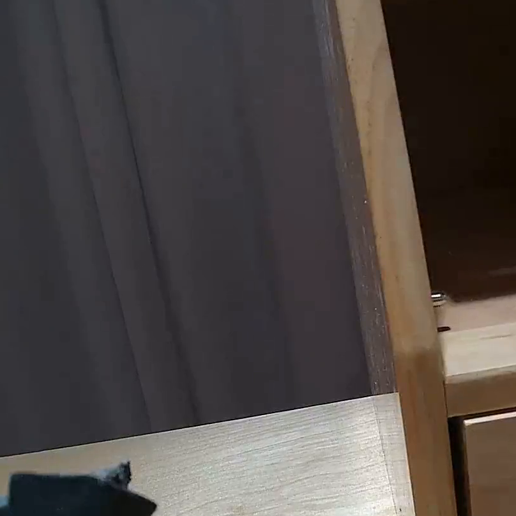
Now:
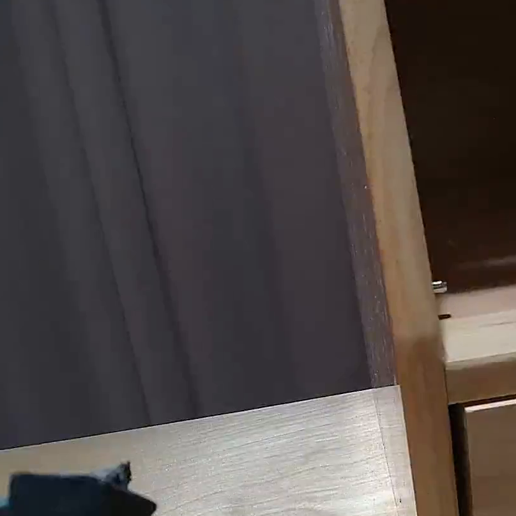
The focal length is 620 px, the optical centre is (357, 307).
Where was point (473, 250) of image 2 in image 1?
[472, 262]
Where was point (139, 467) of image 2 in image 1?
[139, 471]
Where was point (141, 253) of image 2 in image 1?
[142, 259]
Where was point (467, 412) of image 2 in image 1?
[466, 425]
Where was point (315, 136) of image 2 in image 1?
[315, 143]
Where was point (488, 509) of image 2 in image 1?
out of view
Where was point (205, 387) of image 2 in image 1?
[205, 394]
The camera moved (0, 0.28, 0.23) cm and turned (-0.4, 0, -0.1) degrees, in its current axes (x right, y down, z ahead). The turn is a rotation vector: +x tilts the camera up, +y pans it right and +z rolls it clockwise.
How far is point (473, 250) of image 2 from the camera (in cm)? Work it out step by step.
Match in image 1: (472, 262)
Lens distortion: small
Corrected for the turn = (472, 262) rotated by (0.4, 0, 0.1) degrees = (472, 258)
Disparity in y = 258 − 250 = 8 px, too small to triangulate
Depth ≈ 30.0 cm
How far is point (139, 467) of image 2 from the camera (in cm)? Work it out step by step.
Match in image 1: (139, 471)
Lens distortion: small
Corrected for the turn = (139, 471) rotated by (0.4, 0, 0.1) degrees = (139, 466)
Disparity in y = 466 − 467 = -1 px, too small to triangulate
Depth ≈ 48.1 cm
